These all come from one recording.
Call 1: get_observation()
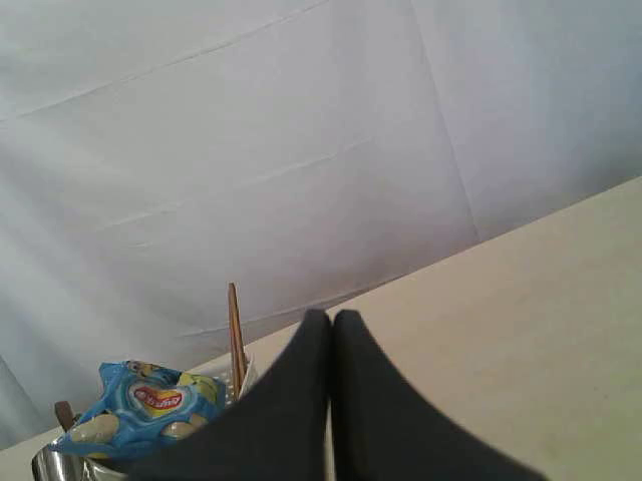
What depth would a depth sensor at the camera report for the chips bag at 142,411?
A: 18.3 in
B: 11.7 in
A
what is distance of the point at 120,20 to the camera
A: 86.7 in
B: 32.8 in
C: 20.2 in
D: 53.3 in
B
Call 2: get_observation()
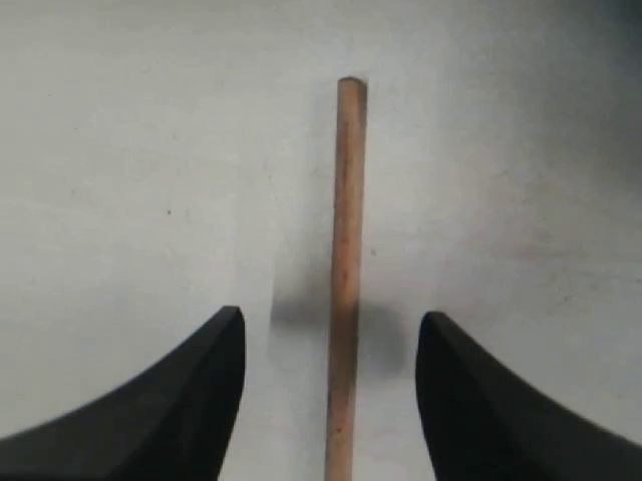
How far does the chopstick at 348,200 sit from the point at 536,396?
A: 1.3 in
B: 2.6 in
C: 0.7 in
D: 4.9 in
B
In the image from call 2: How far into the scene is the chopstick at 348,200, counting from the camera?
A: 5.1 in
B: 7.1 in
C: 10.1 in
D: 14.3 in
A
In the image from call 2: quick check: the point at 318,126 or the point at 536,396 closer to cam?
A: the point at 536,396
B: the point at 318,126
A
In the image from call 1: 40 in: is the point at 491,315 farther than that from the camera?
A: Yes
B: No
B
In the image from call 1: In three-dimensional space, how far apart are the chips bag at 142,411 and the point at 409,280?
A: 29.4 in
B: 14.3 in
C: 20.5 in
B
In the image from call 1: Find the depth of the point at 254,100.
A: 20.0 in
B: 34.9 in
B
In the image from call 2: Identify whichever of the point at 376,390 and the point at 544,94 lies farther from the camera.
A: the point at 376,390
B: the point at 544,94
A
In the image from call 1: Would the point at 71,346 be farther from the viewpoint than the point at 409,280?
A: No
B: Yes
B
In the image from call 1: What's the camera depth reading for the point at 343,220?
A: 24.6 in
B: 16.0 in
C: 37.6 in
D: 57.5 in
C
